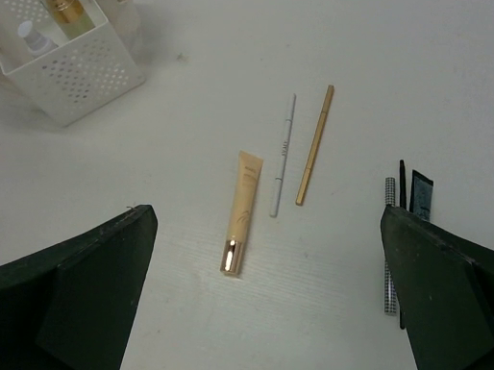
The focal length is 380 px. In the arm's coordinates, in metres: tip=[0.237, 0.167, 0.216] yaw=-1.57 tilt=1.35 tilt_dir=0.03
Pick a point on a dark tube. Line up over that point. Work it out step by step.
Dark tube: at (422, 192)
Where the gripper would land: (297, 297)
Offset right in the image ≈ 0.123 m
Offset up in the image ≈ 0.092 m
Image right, in the arm's axes = (cos(yaw), sin(yaw)) = (cos(-1.57), sin(-1.57)) = (0.001, -1.000)
Image up, in the arm's axes = (-sin(yaw), cos(yaw)) = (1.000, 0.001)
Move = offset right × image right + offset up × image up = 0.123 × (0.001, -1.000) + 0.092 × (1.000, 0.001) = (0.092, -0.123) m
Goal = tip + move = (0.237, 0.167) + (0.092, -0.123) = (0.329, 0.044) m
Distance to move = √(0.092² + (-0.123)²) = 0.154 m
Lined up before the move (within 0.02 m)? 0.154 ≥ 0.02, so no
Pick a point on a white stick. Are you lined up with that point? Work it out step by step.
White stick: at (284, 155)
Where the gripper would land: (297, 297)
Offset right in the image ≈ -0.010 m
Offset up in the image ≈ 0.146 m
Image right, in the arm's axes = (cos(yaw), sin(yaw)) = (cos(-1.57), sin(-1.57)) = (0.001, -1.000)
Image up, in the arm's axes = (-sin(yaw), cos(yaw)) = (1.000, 0.001)
Move = offset right × image right + offset up × image up = -0.010 × (0.001, -1.000) + 0.146 × (1.000, 0.001) = (0.146, 0.010) m
Goal = tip + move = (0.237, 0.167) + (0.146, 0.010) = (0.383, 0.177) m
Distance to move = √(0.146² + 0.010²) = 0.146 m
Lined up (within 0.02 m)? 0.146 ≥ 0.02, so no
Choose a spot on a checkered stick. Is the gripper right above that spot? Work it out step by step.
Checkered stick: at (390, 192)
Where the gripper would land: (297, 297)
Offset right in the image ≈ 0.095 m
Offset up in the image ≈ 0.096 m
Image right, in the arm's axes = (cos(yaw), sin(yaw)) = (cos(-1.57), sin(-1.57)) = (0.001, -1.000)
Image up, in the arm's axes = (-sin(yaw), cos(yaw)) = (1.000, 0.001)
Move = offset right × image right + offset up × image up = 0.095 × (0.001, -1.000) + 0.096 × (1.000, 0.001) = (0.096, -0.095) m
Goal = tip + move = (0.237, 0.167) + (0.096, -0.095) = (0.333, 0.072) m
Distance to move = √(0.096² + (-0.095)²) = 0.135 m
Lined up (within 0.02 m)? 0.135 ≥ 0.02, so no
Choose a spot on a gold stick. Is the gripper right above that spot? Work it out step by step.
Gold stick: at (314, 145)
Where the gripper would land: (297, 297)
Offset right in the image ≈ 0.024 m
Offset up in the image ≈ 0.154 m
Image right, in the arm's axes = (cos(yaw), sin(yaw)) = (cos(-1.57), sin(-1.57)) = (0.001, -1.000)
Image up, in the arm's axes = (-sin(yaw), cos(yaw)) = (1.000, 0.001)
Move = offset right × image right + offset up × image up = 0.024 × (0.001, -1.000) + 0.154 × (1.000, 0.001) = (0.154, -0.024) m
Goal = tip + move = (0.237, 0.167) + (0.154, -0.024) = (0.391, 0.143) m
Distance to move = √(0.154² + (-0.024)²) = 0.156 m
Lined up (within 0.02 m)? 0.156 ≥ 0.02, so no
